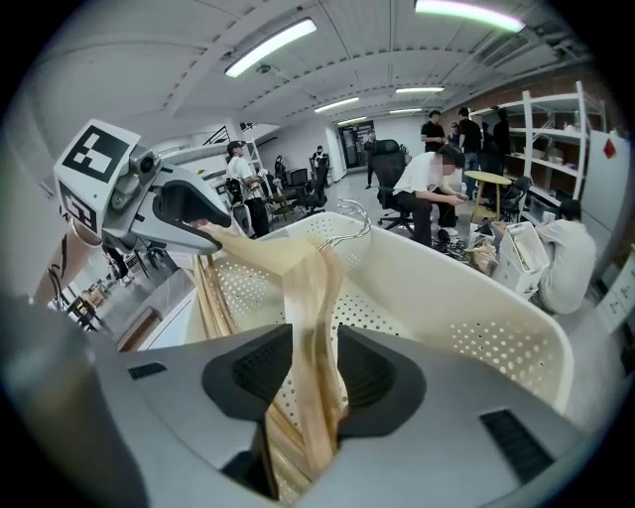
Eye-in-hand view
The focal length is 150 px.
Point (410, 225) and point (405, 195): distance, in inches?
25.9

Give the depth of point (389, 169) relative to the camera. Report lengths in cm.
166.1

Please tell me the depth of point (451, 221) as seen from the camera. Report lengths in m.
1.375

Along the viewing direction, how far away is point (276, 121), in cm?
410.9

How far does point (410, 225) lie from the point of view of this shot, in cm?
180.2

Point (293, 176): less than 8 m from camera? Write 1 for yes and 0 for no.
1

